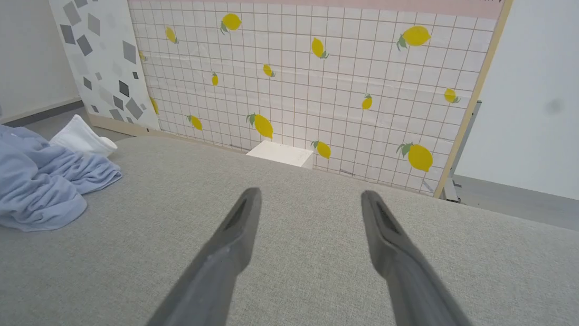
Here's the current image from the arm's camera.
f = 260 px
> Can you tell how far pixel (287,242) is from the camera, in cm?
30.4 cm
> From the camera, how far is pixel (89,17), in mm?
1168 mm
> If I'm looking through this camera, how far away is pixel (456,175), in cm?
101.8 cm
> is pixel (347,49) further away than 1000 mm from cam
no
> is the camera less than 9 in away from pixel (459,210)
no
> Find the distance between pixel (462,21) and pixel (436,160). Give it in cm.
40.6 cm
